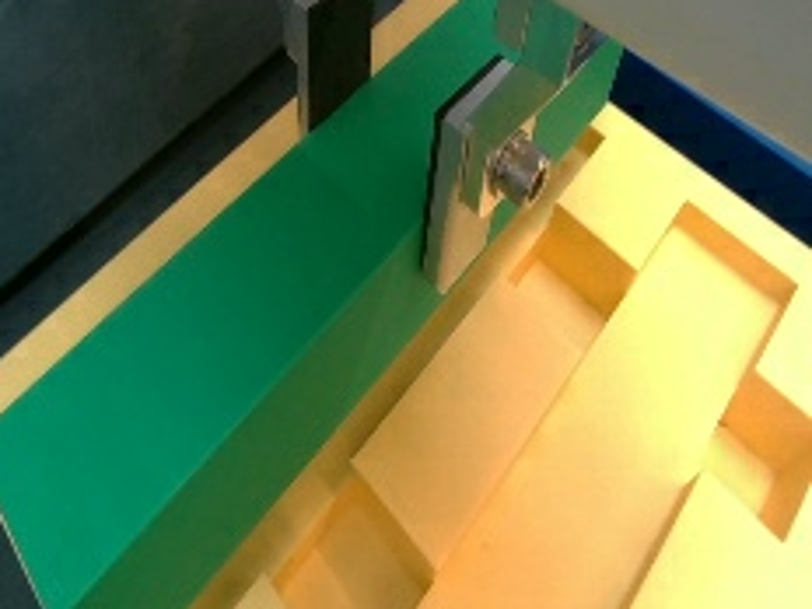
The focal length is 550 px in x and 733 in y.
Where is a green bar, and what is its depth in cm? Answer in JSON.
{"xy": [141, 460], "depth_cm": 10.4}
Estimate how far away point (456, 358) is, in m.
0.17
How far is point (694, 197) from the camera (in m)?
0.20
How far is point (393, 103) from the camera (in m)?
0.15
